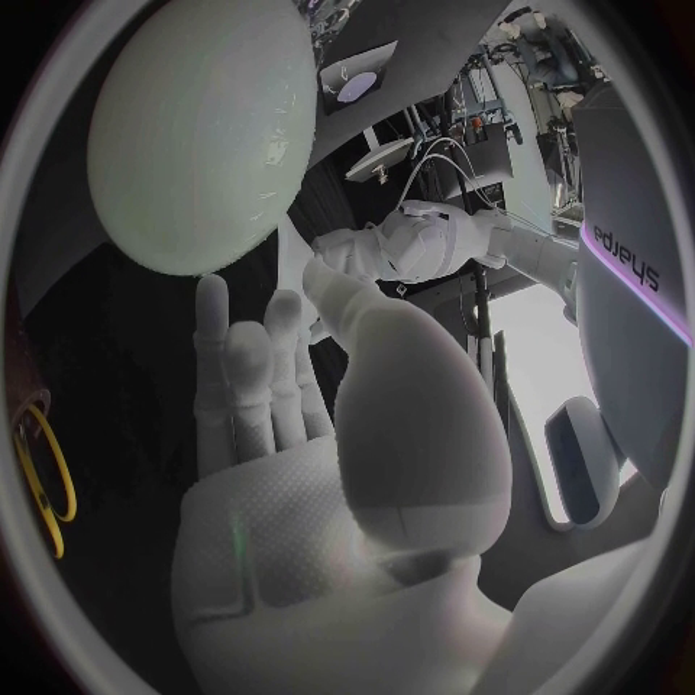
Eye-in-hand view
Give the 3D distance separating pixel (503, 371) and pixel (330, 371).
Answer:
About 0.922 meters
Which would the camera see as farther away: pixel (239, 291) or pixel (416, 294)?
Answer:
Pixel (416, 294)
Pixel (449, 146) is how far from pixel (484, 330)?
Answer:
About 0.553 meters
Between pixel (262, 291) and pixel (484, 330), which is further from where the shot was taken?
Answer:
Pixel (262, 291)
What's the distance from my viewpoint to pixel (503, 371)?
Answer:
About 0.480 meters
